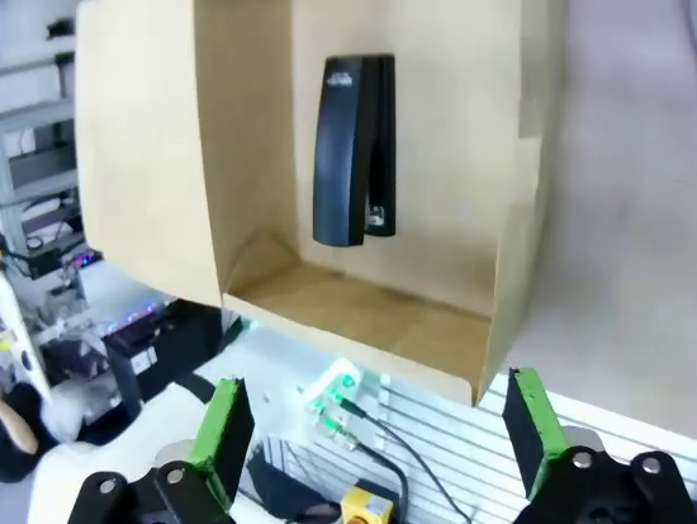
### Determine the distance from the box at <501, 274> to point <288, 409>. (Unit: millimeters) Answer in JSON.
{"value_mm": 370}

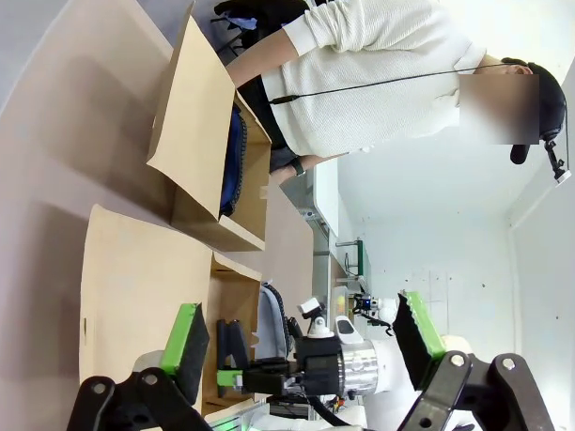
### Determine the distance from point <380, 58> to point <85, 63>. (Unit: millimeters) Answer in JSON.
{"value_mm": 681}

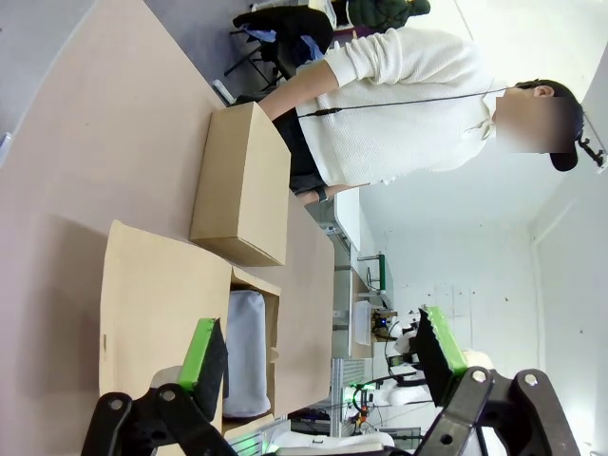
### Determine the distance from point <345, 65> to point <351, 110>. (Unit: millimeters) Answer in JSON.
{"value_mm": 126}

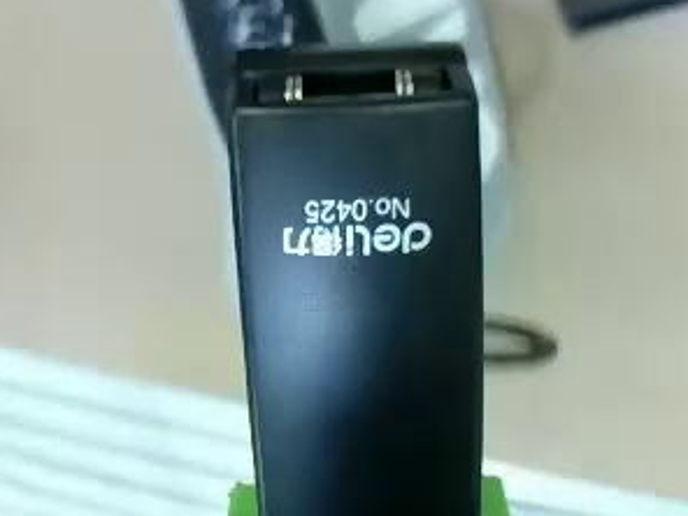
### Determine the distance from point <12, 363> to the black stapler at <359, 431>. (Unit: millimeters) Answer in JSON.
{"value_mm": 448}

